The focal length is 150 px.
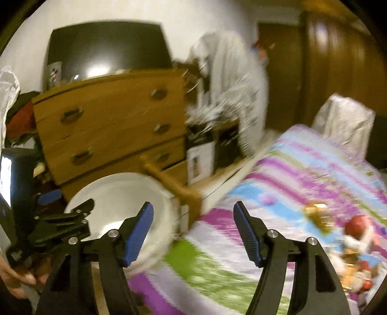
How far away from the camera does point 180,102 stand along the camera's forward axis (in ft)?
2.644

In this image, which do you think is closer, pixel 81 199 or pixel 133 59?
pixel 81 199

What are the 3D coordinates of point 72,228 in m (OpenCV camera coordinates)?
(-0.134, 0.070, 0.114)

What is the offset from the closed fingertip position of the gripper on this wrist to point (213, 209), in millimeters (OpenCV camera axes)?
(44, 61, 185)

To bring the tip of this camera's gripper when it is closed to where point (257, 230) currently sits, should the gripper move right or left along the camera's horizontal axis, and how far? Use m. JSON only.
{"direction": "right", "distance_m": 0.039}

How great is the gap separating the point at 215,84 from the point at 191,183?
0.920m

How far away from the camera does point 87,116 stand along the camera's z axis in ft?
1.558

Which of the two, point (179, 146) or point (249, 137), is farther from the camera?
point (249, 137)

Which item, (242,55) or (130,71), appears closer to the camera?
(130,71)

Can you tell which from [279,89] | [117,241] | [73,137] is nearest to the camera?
[117,241]

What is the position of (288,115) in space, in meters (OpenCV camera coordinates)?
(1.609, -0.840, 2.021)

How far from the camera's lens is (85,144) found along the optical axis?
0.511 meters

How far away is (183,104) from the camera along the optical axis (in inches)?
32.54

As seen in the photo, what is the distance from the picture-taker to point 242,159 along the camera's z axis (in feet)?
4.856

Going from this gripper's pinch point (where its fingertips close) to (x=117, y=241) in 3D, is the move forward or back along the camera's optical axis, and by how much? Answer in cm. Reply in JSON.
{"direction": "back", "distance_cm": 6.0}

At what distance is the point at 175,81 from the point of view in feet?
2.372

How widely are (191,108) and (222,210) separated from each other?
3.551 feet

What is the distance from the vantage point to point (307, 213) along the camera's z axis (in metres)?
0.273

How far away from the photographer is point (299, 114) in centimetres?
189.1

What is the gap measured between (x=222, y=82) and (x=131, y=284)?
1.453 metres

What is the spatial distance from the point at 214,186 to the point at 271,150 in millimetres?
633

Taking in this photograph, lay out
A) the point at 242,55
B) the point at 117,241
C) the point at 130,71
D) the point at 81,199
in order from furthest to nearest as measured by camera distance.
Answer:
the point at 242,55
the point at 130,71
the point at 81,199
the point at 117,241

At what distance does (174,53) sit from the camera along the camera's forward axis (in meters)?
1.024

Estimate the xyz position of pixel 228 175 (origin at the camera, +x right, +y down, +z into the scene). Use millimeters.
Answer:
(299, 87, 1252)

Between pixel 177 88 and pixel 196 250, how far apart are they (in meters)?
0.783

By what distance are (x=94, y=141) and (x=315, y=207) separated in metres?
0.798

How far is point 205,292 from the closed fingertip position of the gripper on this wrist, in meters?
0.142
